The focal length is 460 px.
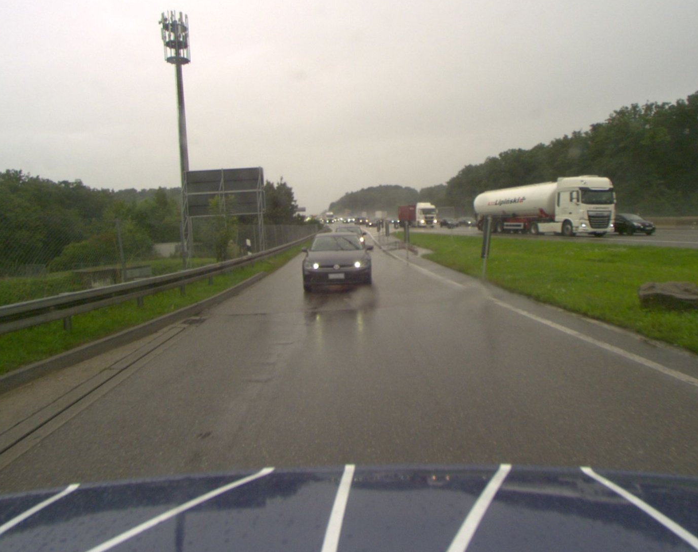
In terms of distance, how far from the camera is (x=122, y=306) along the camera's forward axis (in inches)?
290

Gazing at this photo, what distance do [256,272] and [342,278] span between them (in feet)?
20.5

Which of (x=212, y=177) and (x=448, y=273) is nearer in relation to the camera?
(x=448, y=273)

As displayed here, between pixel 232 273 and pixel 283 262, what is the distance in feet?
29.3

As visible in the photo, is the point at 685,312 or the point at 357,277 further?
the point at 357,277

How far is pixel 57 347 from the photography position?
631cm

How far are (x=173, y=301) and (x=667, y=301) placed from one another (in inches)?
367

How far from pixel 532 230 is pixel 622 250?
571 inches

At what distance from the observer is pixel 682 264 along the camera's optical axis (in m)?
15.1

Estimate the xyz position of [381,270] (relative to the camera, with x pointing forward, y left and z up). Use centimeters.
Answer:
(1726, -124, 24)

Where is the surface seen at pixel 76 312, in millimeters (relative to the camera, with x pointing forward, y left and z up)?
(6259, 3657, -470)

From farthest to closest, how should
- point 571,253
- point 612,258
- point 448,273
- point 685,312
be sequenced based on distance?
point 571,253 > point 612,258 > point 448,273 > point 685,312

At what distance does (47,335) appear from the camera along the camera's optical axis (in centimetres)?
580

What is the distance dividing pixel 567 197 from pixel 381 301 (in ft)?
77.9

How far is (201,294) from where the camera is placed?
37.3 ft

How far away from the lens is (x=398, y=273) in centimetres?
1605

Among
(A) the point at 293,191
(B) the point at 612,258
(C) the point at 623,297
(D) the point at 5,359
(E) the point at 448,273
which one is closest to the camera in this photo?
(D) the point at 5,359

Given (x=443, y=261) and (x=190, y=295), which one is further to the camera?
(x=443, y=261)

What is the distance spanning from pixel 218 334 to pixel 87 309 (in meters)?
1.98

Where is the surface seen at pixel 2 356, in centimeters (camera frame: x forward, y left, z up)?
(592, 434, -99)

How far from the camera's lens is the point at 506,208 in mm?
36835

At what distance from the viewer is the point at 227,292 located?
12.0 meters

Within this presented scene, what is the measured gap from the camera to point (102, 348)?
21.4 feet
